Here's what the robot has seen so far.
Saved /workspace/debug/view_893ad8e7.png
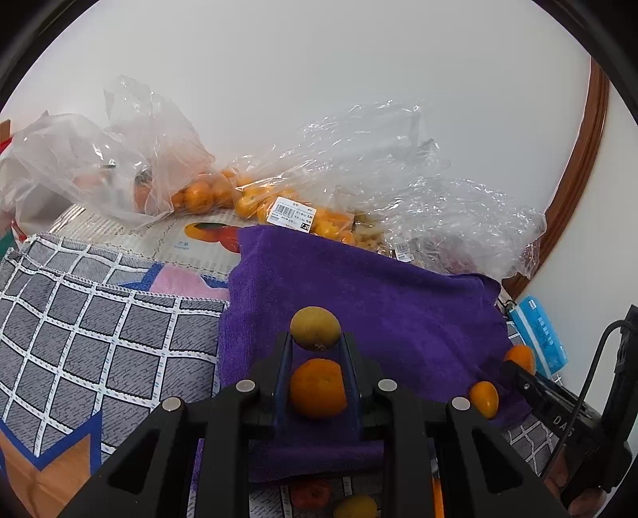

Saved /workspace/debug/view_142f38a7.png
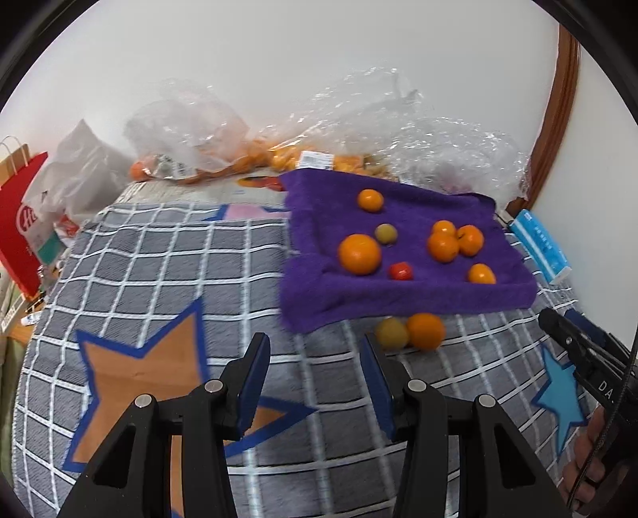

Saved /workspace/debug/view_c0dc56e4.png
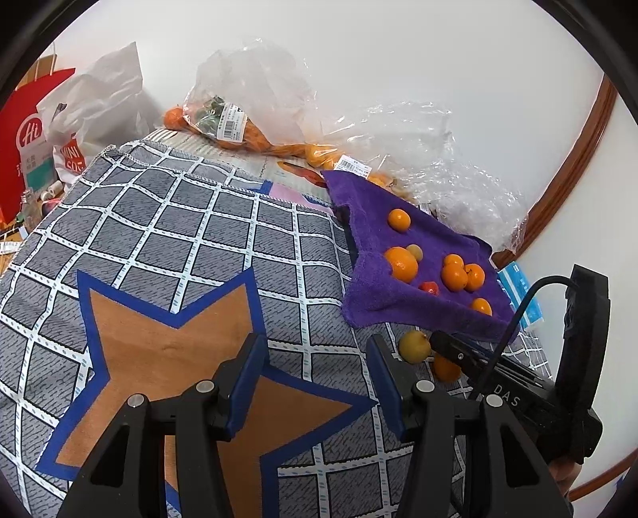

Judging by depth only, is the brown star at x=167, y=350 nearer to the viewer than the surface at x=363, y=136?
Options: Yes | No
Yes
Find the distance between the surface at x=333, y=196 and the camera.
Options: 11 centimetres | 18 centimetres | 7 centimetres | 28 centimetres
28 centimetres
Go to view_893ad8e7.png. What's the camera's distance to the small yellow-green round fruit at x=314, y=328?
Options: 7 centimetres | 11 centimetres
11 centimetres
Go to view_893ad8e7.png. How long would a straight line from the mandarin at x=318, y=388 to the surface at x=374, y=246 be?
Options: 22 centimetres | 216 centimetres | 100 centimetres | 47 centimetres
22 centimetres
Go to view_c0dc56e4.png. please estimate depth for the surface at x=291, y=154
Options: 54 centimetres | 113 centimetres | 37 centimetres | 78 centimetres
37 centimetres
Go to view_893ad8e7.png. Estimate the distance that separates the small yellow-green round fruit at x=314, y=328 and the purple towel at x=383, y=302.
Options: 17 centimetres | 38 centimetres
17 centimetres
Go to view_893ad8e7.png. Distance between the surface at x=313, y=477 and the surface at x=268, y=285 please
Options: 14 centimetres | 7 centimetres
14 centimetres
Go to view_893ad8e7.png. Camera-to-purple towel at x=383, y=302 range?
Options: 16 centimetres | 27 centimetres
27 centimetres
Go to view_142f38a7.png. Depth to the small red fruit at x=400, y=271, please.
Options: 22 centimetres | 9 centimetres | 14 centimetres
22 centimetres
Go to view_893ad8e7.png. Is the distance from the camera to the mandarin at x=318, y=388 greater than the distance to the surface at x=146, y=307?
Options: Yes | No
No
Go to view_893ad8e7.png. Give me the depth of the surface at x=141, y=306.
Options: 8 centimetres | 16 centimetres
16 centimetres
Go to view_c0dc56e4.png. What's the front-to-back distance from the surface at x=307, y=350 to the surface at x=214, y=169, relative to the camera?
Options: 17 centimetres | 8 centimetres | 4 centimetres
8 centimetres
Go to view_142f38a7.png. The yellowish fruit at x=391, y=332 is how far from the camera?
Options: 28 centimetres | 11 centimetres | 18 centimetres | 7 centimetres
18 centimetres
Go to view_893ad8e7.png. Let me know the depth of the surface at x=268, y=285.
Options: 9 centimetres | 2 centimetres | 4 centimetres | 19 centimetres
19 centimetres
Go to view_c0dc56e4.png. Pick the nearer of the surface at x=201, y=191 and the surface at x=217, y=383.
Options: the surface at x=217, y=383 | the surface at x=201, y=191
the surface at x=217, y=383
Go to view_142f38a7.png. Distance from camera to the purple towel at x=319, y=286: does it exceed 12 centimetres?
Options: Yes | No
Yes
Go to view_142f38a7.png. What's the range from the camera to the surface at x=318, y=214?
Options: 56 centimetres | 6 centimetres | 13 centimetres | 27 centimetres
27 centimetres
